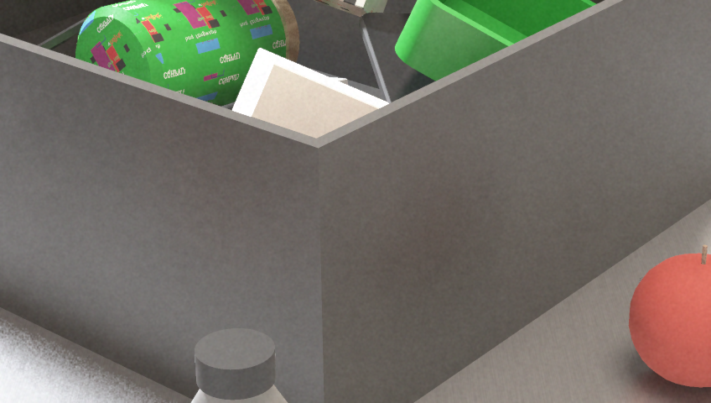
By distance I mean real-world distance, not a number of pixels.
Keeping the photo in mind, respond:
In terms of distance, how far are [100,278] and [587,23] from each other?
0.972 ft

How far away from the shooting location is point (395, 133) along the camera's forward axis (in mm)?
792

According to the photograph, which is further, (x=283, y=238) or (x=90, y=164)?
(x=90, y=164)

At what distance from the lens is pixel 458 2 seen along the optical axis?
1091 mm

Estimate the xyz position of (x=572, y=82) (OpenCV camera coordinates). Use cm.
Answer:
(11.8, -6.5, 90.8)

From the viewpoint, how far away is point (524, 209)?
0.906 m

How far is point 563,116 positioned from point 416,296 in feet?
0.463

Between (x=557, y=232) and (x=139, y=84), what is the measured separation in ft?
0.858

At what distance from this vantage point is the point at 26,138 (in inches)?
35.17

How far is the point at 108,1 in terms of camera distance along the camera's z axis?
4.687 feet

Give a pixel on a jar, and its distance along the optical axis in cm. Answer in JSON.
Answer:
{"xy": [189, 42], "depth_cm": 111.0}

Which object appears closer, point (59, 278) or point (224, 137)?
point (224, 137)

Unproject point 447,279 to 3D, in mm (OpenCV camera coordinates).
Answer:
(48, 40, 864)

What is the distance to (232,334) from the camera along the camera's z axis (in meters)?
0.631

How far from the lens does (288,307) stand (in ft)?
2.627

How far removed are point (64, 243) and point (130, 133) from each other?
0.101 meters

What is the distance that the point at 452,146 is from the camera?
834 millimetres

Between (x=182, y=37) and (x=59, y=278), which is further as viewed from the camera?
(x=182, y=37)
